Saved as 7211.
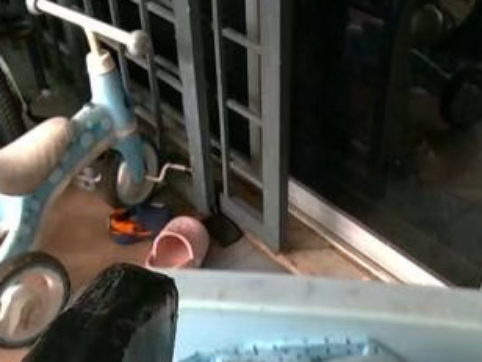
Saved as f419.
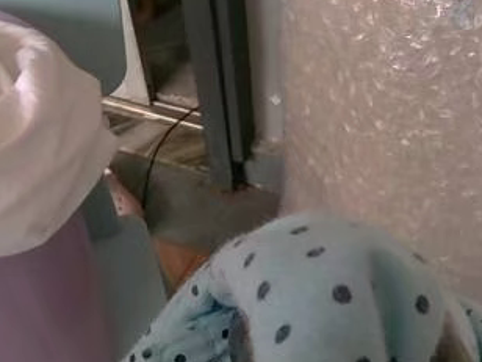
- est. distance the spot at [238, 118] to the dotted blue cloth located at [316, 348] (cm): 99.9
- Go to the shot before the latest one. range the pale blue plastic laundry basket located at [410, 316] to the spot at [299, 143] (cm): 97.9
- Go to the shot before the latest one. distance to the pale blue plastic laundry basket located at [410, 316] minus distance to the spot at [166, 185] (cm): -113.6
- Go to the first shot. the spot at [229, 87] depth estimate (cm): 122.2
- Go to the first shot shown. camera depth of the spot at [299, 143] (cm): 125.4
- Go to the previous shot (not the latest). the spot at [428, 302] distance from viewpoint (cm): 28.9
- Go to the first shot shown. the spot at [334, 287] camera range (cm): 29.6
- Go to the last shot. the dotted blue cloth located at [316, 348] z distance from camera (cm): 5.8
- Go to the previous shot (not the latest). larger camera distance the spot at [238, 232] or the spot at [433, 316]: spot at [238, 232]
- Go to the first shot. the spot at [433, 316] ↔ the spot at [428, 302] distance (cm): 0.7
